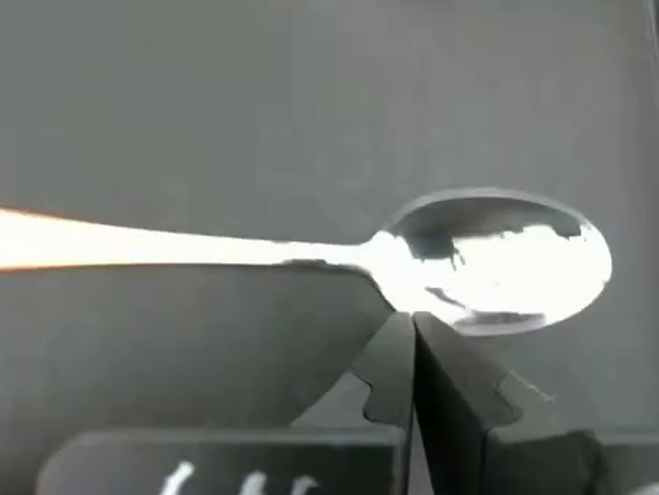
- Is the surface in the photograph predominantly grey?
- Yes, it is.
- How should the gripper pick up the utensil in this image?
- It should close its jaws across the narrow part of the handle and lift gently, as the smooth metal may slip.
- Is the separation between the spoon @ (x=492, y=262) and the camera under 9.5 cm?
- No
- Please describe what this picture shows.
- A shiny metal spoon lies on a plain grey surface, with the dark jaws of a gripper visible at the bottom of the view.
